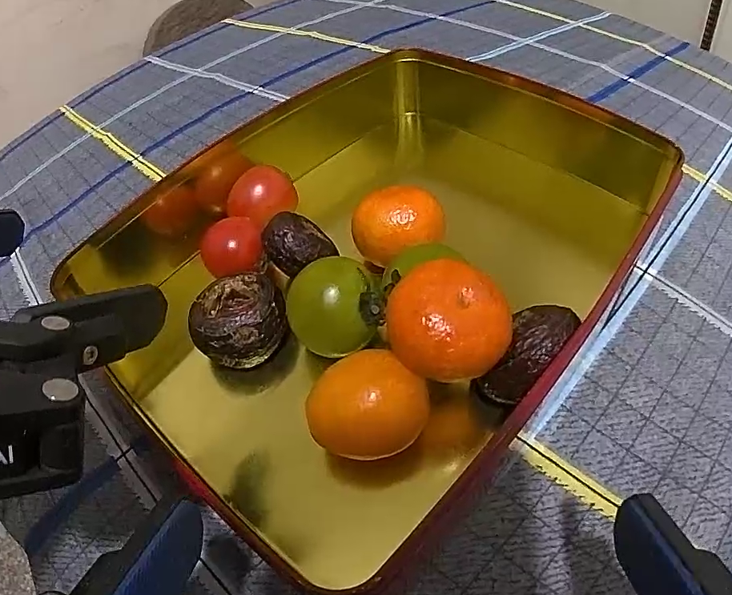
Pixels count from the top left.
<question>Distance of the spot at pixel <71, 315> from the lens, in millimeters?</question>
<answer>107 millimeters</answer>
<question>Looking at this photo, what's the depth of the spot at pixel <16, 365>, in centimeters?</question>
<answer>8.2 centimeters</answer>
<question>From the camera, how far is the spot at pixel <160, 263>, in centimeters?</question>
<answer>22.0 centimeters</answer>
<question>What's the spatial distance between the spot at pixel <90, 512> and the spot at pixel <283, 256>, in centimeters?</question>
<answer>12.7 centimeters</answer>
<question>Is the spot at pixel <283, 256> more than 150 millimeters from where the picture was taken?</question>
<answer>yep</answer>
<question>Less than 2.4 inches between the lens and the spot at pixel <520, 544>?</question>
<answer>nope</answer>
